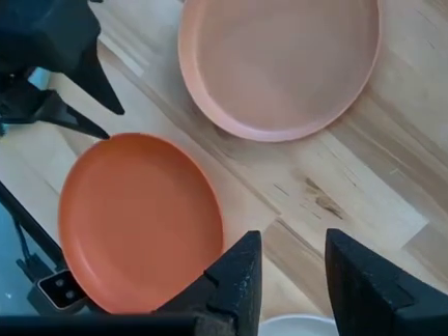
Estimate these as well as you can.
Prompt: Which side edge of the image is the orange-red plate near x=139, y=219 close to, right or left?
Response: left

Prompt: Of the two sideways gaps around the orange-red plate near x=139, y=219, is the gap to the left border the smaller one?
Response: yes

